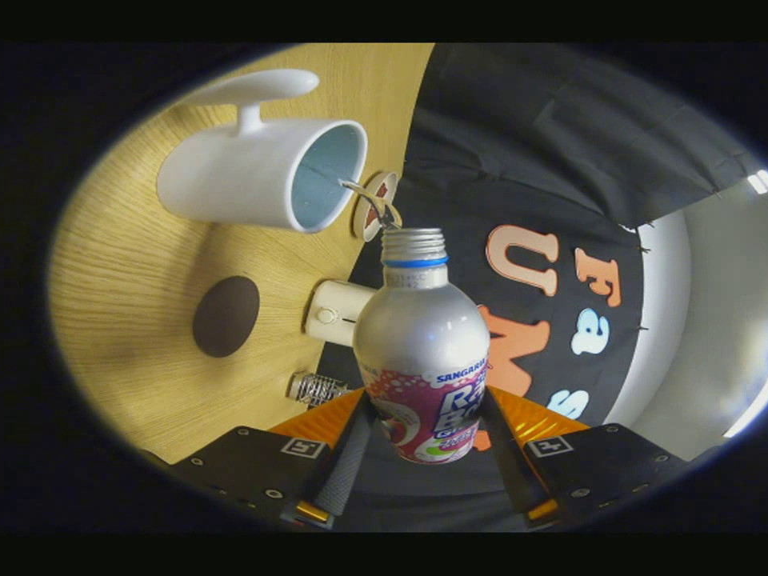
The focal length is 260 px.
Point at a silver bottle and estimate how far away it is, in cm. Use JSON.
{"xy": [422, 329], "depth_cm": 9.9}
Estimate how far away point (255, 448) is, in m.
0.063
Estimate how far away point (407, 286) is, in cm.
10.5
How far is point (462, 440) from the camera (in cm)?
13.0
